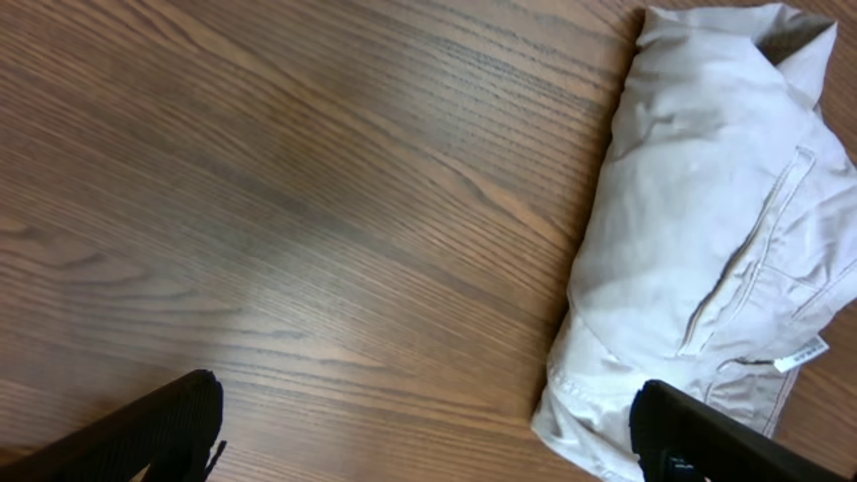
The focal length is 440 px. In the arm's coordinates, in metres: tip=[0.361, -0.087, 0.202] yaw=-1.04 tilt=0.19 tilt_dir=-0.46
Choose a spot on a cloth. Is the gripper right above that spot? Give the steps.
Cloth: pixel (713, 281)
Where the gripper would land: (378, 184)
Offset right in the picture ≈ 0.202 m
Offset up in the picture ≈ -0.049 m
Picture right, in the arm's axes = (cos(yaw), sin(yaw)) = (cos(-1.04), sin(-1.04)) = (0.506, -0.862)
Picture up, in the arm's axes = (-sin(yaw), cos(yaw)) = (0.862, 0.506)
Move = offset right · picture right + offset up · picture up = 0.202 · (0.506, -0.862) + (-0.049) · (0.862, 0.506) = (0.060, -0.199) m
Target = tip + move = (0.361, -0.087) + (0.060, -0.199) = (0.421, -0.286) m
Length of the move = √(0.060² + (-0.199)²) = 0.208 m
Lined up (within 0.02 m)? 0.208 ≥ 0.02, so no
